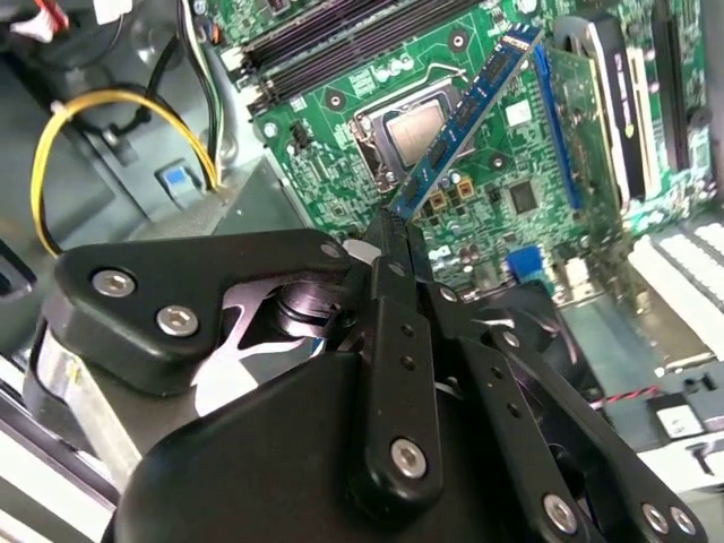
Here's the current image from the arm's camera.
Operator: Which is closer: the ram at (470, 113), pixel (526, 108)?
A) the ram at (470, 113) B) pixel (526, 108)
Robot: A)
Operator: What's the range from the camera to pixel (127, 209)?
A) 0.150 m B) 0.075 m C) 0.300 m D) 0.038 m
Robot: C)
Operator: I want to know how far pixel (484, 173) is from the camera.
A) 2.750 m B) 1.287 m C) 0.602 m D) 0.282 m
Robot: D)
Operator: What's the z-distance of pixel (517, 367) from the camera?
A) 0.114 m B) 0.057 m
Robot: A)
Operator: I want to know how far pixel (557, 177) is from the camera.
A) 0.128 m B) 0.190 m C) 0.417 m D) 0.281 m
Robot: D)
